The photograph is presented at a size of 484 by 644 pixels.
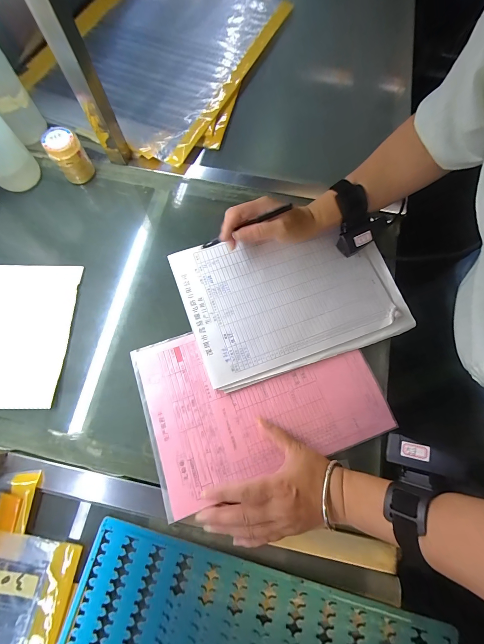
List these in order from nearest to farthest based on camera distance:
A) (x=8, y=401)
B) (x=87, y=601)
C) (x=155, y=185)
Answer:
(x=87, y=601) < (x=8, y=401) < (x=155, y=185)

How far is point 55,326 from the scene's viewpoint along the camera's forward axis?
40.1 centimetres

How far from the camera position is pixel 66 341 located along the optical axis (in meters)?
0.39

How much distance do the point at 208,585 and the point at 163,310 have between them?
335mm

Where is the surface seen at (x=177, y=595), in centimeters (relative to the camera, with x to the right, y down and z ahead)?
(-7.1, 30.1, 30.7)

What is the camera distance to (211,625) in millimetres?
299

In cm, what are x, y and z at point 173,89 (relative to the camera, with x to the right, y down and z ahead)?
(-13.7, -46.5, 55.8)

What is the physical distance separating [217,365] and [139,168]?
38.0 centimetres

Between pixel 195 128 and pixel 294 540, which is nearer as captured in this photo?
pixel 294 540

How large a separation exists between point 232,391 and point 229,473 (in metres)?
0.10

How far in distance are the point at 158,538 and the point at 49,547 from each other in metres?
0.12

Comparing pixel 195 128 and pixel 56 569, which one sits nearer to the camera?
pixel 56 569

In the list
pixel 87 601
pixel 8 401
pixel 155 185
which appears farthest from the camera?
pixel 155 185

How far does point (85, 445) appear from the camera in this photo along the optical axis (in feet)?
1.18

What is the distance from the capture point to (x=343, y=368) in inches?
15.30

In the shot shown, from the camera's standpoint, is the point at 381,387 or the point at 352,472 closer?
the point at 352,472

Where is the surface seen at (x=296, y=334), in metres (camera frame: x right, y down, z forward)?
(0.077, 0.018, 0.394)

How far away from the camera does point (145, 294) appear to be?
0.42 m

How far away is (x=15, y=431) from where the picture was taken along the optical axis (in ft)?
1.18

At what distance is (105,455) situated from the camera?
354mm

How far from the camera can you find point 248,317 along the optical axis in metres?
0.40

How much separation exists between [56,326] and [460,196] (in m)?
0.77

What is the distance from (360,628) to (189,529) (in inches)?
8.23
